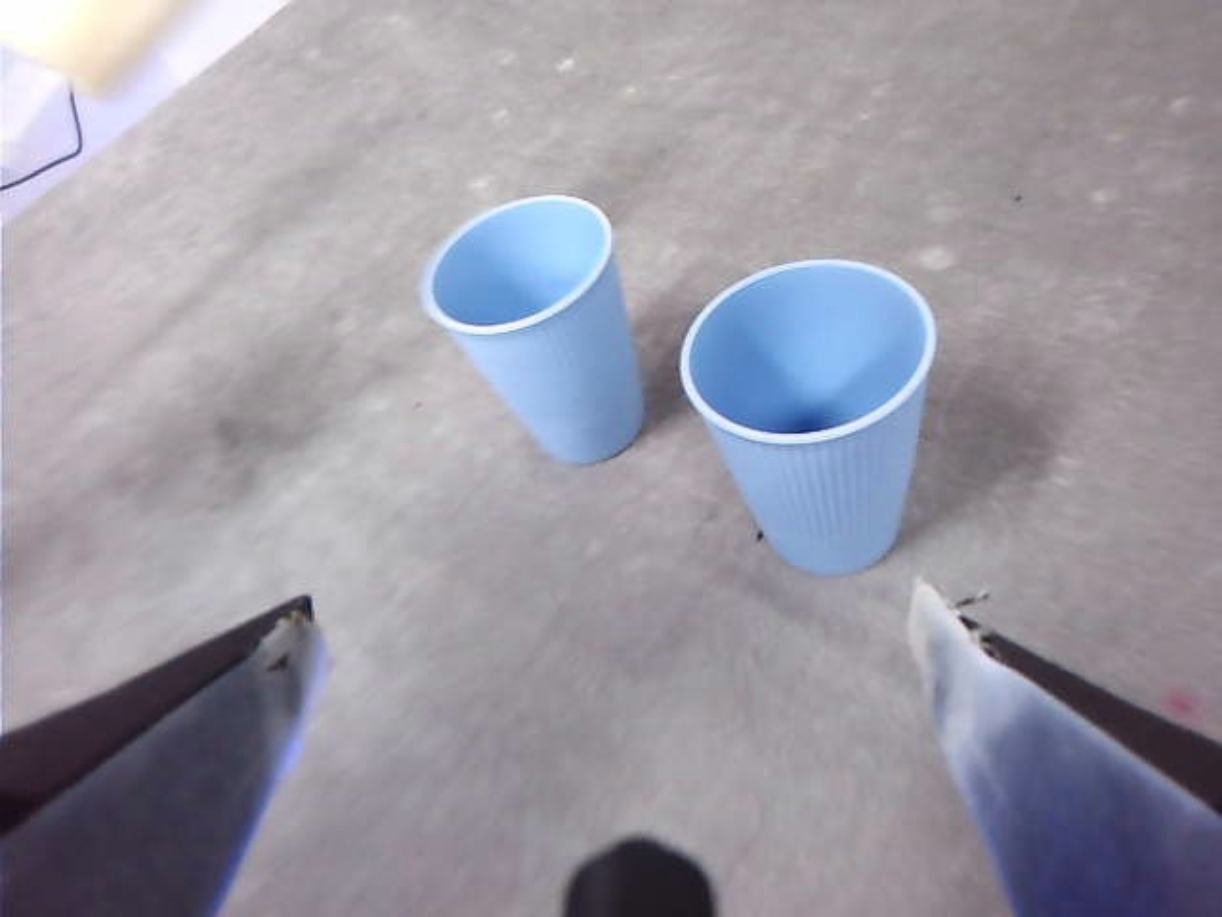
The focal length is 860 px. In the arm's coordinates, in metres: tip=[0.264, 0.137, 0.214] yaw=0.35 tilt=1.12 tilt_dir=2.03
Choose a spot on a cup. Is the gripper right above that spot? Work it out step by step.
Cup: at (804, 363)
Spot straight below the gripper: below the picture
Offset right in the picture ≈ 0.045 m
Offset up in the picture ≈ 0.182 m
Picture right, in the arm's axes = (cos(yaw), sin(yaw)) = (cos(0.35), sin(0.35)) = (0.939, 0.343)
Picture up, in the arm's axes = (-sin(yaw), cos(yaw)) = (-0.343, 0.939)
Move = offset right × picture right + offset up × picture up = 0.045 × (0.939, 0.343) + 0.182 × (-0.343, 0.939) = (-0.020, 0.186) m
New position = tip + move = (0.264, 0.137) + (-0.020, 0.186) = (0.244, 0.323) m
Distance to move = √((-0.020)² + 0.186²) = 0.187 m
Lined up (within 0.02 m)? 0.187 ≥ 0.02, so no
